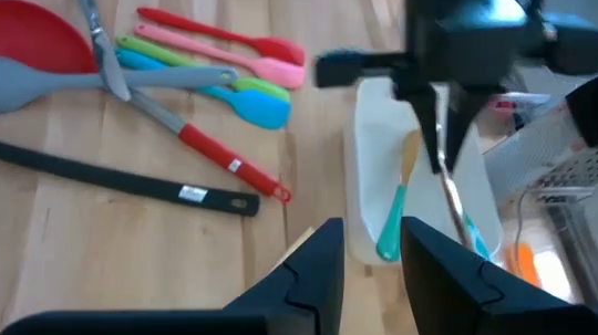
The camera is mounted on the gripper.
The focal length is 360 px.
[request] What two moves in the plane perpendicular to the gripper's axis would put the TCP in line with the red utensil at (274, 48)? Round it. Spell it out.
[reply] Ten centimetres left / five centimetres up
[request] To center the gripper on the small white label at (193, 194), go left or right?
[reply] Left
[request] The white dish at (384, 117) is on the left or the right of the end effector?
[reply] Right
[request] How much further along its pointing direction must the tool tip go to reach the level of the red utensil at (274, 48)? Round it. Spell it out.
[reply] Forty centimetres
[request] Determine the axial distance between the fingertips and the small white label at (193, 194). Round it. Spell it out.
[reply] Twenty-three centimetres
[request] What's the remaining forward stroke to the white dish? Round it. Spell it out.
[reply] Thirty-four centimetres
